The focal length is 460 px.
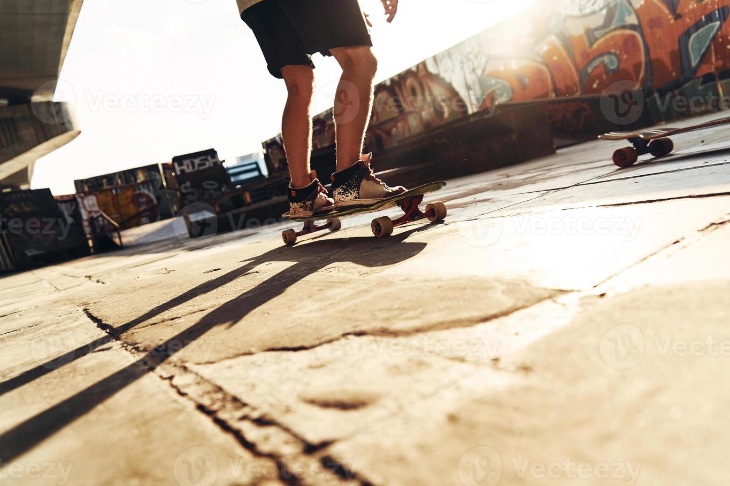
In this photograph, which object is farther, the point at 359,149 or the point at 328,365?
the point at 359,149

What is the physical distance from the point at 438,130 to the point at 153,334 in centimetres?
747

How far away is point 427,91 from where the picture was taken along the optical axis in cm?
1405

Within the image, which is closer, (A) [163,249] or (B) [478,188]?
(B) [478,188]

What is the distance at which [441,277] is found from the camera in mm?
1168

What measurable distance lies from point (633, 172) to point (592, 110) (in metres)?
8.42

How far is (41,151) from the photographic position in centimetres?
1651

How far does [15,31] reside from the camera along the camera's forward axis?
10.5 m

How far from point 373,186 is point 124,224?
18079mm

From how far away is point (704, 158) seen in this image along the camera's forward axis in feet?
7.42

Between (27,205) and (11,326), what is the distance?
11712 millimetres

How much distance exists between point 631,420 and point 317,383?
42cm

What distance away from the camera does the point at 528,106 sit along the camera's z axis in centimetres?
726

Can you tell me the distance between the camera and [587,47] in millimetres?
9757

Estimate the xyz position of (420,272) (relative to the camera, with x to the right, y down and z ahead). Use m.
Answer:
(0.15, 0.08, 1.28)

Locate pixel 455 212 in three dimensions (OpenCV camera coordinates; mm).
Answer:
(507, -170, 2591)

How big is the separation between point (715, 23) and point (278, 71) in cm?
881

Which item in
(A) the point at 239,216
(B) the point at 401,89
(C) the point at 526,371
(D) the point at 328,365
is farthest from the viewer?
(B) the point at 401,89

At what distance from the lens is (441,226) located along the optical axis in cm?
214

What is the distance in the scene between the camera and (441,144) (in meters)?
8.04

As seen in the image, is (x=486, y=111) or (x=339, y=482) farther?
(x=486, y=111)

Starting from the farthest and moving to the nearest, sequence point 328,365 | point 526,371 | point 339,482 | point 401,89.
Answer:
point 401,89
point 328,365
point 526,371
point 339,482

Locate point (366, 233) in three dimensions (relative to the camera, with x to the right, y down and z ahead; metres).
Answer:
(0.01, -0.05, 2.58)
